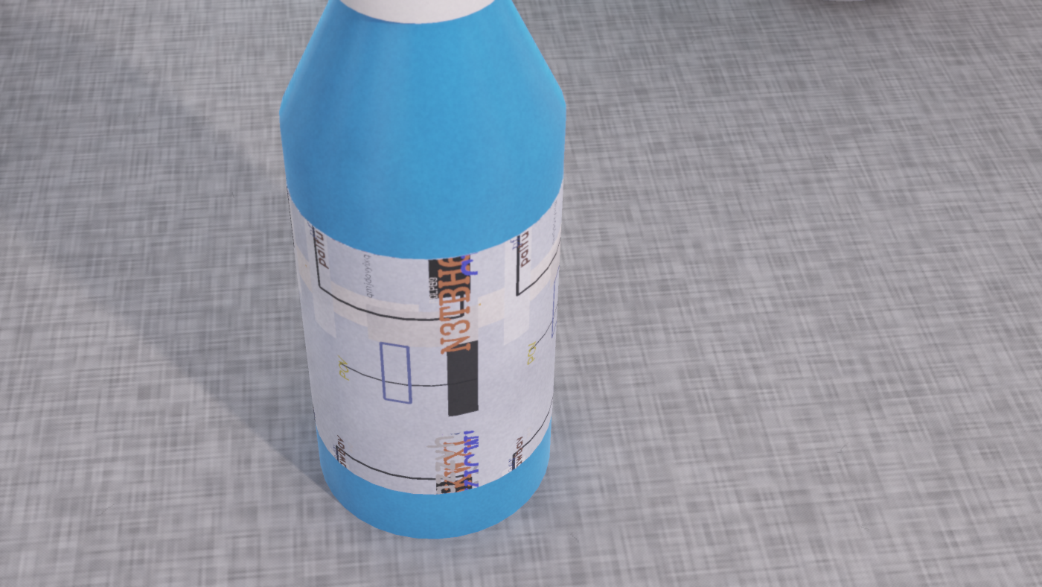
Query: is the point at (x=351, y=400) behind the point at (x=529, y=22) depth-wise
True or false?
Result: False
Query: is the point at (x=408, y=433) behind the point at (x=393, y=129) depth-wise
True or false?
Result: True
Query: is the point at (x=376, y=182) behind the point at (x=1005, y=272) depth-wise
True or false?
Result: False
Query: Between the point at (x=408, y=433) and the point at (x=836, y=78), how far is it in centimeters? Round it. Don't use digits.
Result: Twenty-one centimetres
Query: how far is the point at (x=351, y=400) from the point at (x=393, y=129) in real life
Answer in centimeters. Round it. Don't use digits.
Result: Seven centimetres
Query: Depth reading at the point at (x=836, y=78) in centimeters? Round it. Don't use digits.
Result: Forty-three centimetres
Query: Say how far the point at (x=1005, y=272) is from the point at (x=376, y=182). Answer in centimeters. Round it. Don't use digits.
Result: Nineteen centimetres
